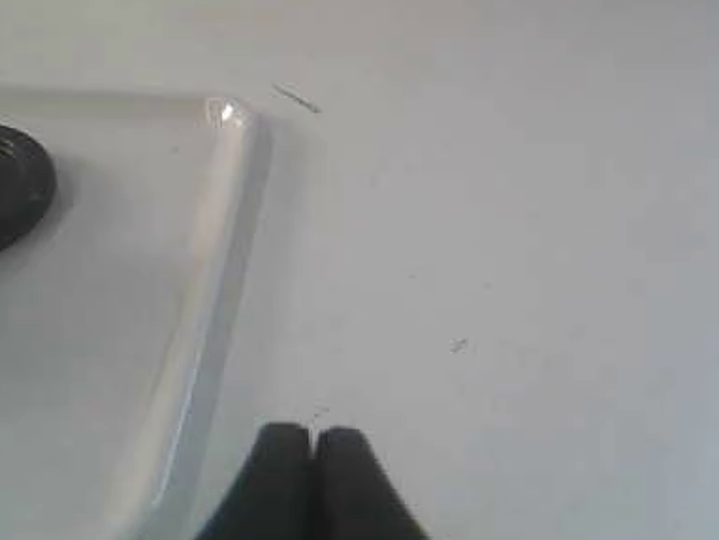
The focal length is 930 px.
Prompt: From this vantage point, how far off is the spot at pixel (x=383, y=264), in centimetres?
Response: That's 35.2 cm.

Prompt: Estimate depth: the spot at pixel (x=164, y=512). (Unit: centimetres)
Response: About 27.0 cm from the camera.

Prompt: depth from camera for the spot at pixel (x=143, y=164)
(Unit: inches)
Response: The spot at pixel (x=143, y=164) sits about 15.8 in away.

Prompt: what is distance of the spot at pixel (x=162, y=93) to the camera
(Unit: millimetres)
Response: Looks like 442 mm.

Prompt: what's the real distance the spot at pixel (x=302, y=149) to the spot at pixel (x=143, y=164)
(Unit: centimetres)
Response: About 7.0 cm.

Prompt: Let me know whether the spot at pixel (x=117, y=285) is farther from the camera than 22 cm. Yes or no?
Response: yes

